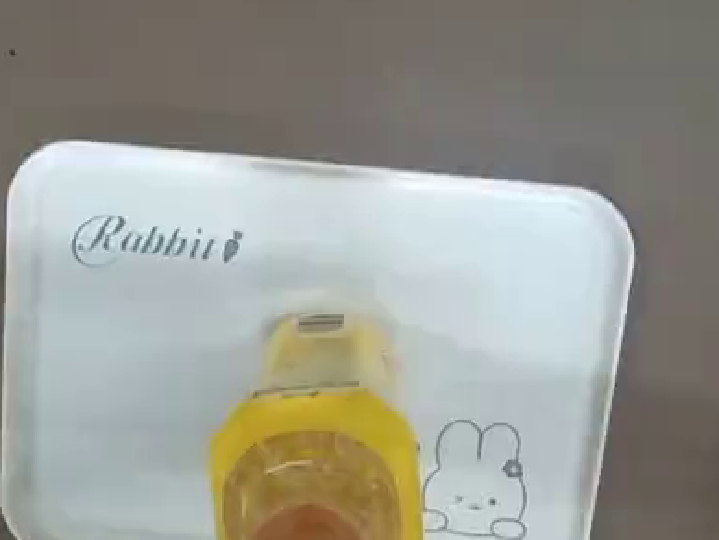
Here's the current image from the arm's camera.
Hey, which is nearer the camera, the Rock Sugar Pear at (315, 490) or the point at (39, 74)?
The nearer one is the Rock Sugar Pear at (315, 490).

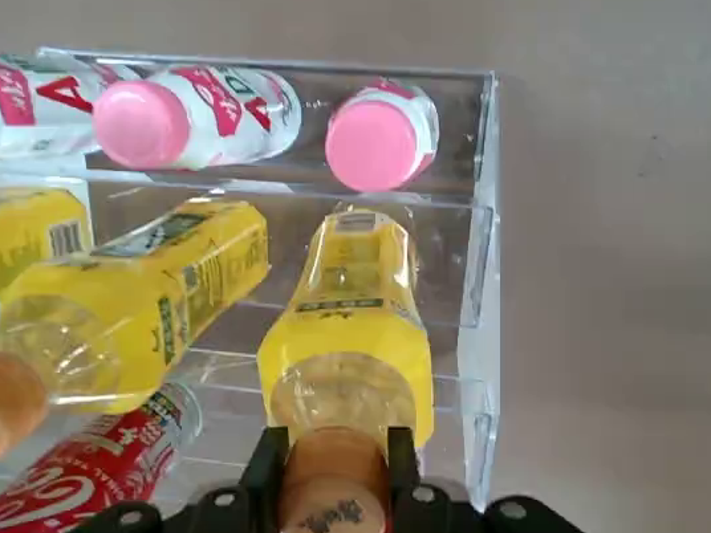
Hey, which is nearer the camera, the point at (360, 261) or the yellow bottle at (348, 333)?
The nearer one is the yellow bottle at (348, 333).

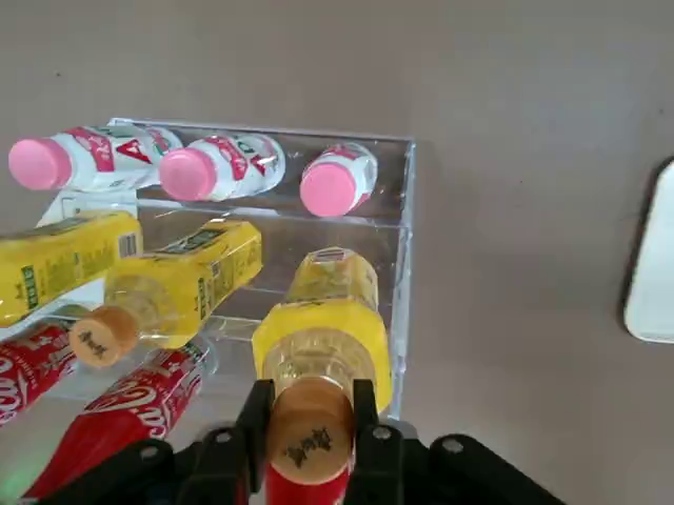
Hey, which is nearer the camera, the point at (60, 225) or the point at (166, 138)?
The nearer one is the point at (60, 225).

